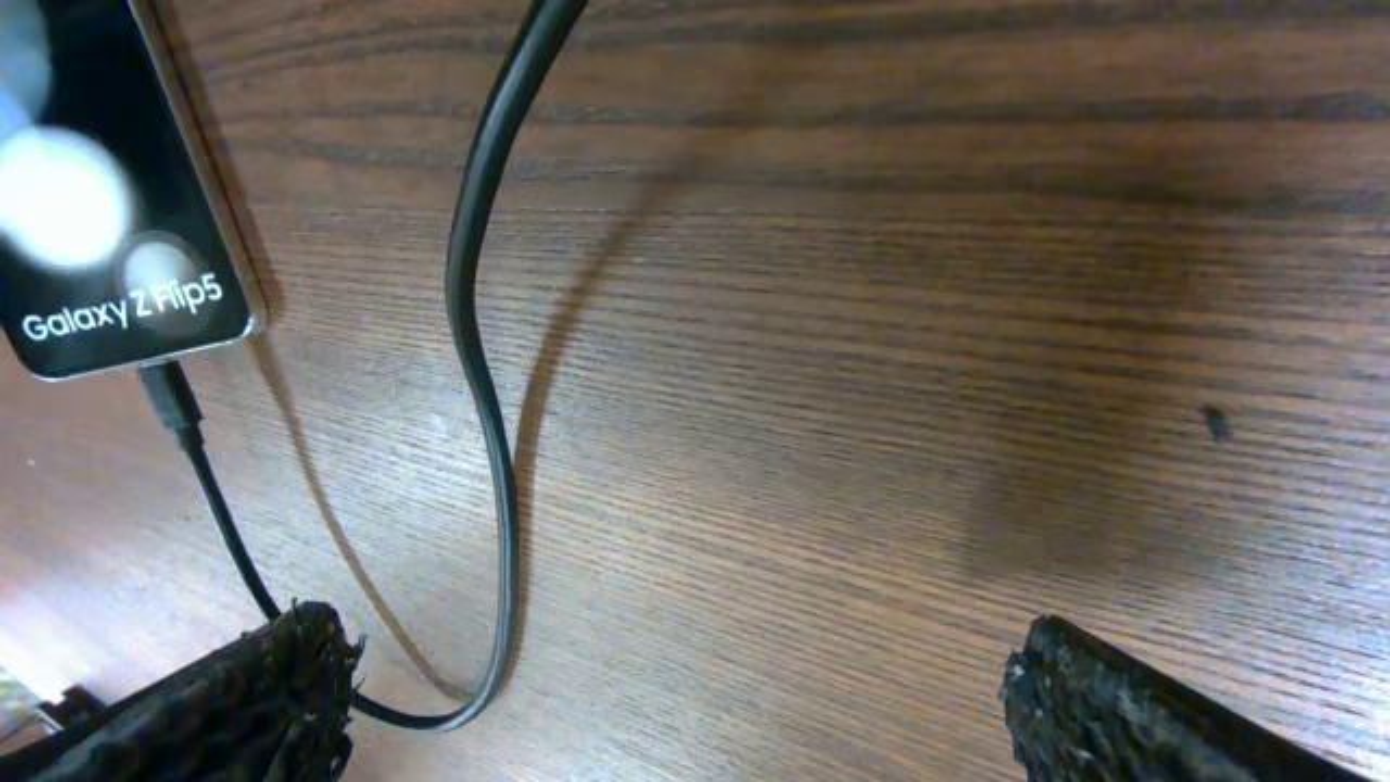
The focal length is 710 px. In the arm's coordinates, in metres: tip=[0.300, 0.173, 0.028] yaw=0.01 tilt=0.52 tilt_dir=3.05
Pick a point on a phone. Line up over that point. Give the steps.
Phone: at (127, 283)
Going straight down, the gripper lands at: (794, 516)
Offset right in the image ≈ -0.189 m
Offset up in the image ≈ 0.023 m
Image right, in the arm's axes = (cos(yaw), sin(yaw)) = (cos(0.01), sin(0.01)) = (1.000, 0.010)
Image up, in the arm's axes = (-sin(yaw), cos(yaw)) = (-0.010, 1.000)
Move = offset right × image right + offset up × image up = -0.189 × (1.000, 0.010) + 0.023 × (-0.010, 1.000) = (-0.189, 0.021) m
New position = tip + move = (0.300, 0.173) + (-0.189, 0.021) = (0.111, 0.194) m
Distance to move = √((-0.189)² + 0.021²) = 0.190 m
Lined up already (within 0.02 m)? 0.190 ≥ 0.02, so no
